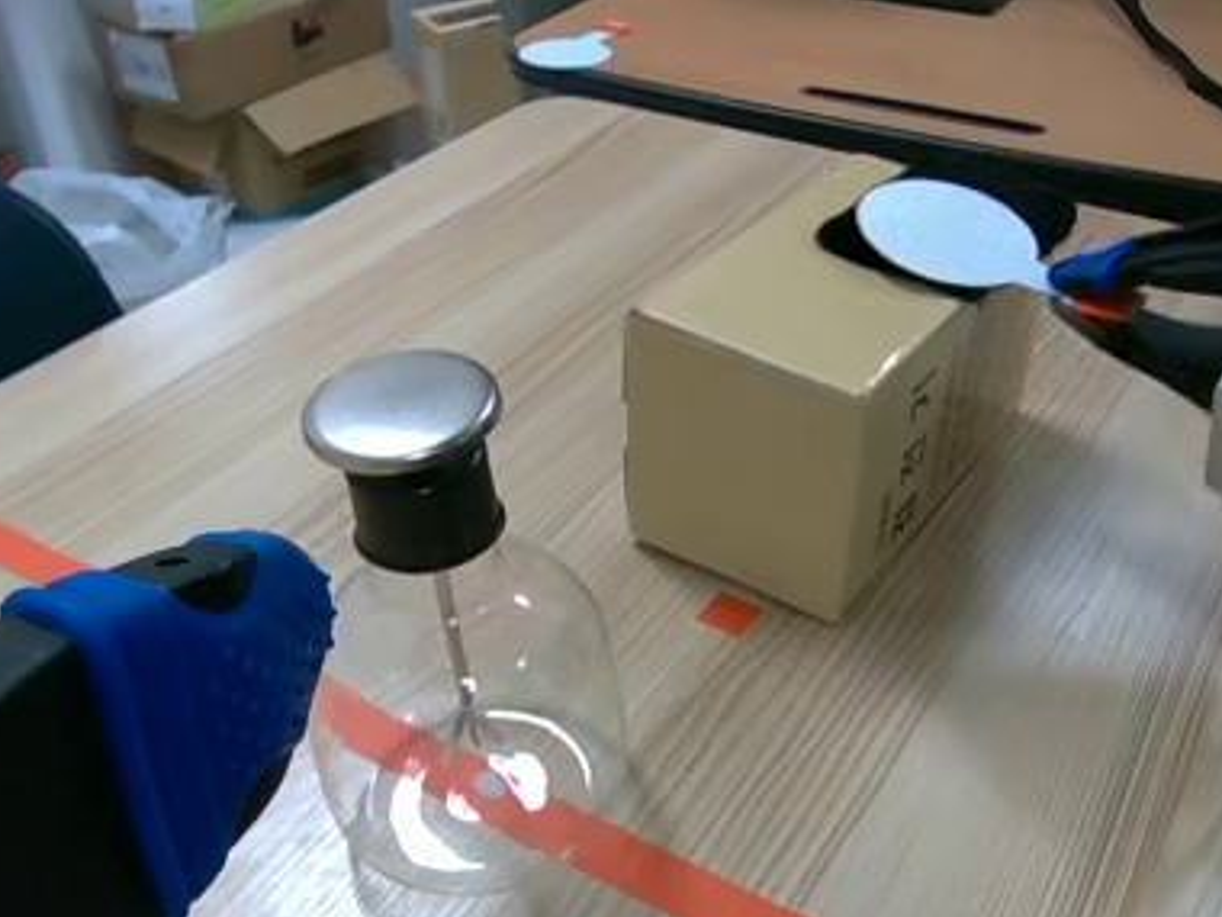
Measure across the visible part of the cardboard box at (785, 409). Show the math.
Physical span ≈ 14.1 cm
Edge pixels: (660, 549), (903, 280)
Span in pixels = sqrt((903 - 660)^2 + (549 - 280)^2) = 363 px
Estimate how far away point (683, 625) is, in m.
0.48
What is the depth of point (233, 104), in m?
2.12
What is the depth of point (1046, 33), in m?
1.00
